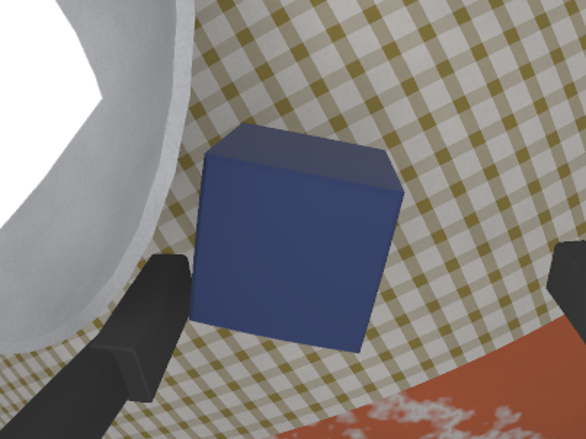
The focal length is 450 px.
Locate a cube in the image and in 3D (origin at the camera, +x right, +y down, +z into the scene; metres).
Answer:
[293, 236], at (0.000, 0.003, 0.084)

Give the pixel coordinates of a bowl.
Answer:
(16, 73)

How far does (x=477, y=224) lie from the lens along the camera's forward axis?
0.119 metres

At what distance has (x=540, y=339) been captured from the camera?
0.134 meters

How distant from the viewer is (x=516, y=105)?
10.6 cm

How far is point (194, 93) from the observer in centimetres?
11.3

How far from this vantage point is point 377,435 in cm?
15.4

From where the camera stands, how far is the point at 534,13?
97 mm

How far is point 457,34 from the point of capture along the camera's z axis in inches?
3.99

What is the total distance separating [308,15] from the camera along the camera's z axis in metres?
0.104
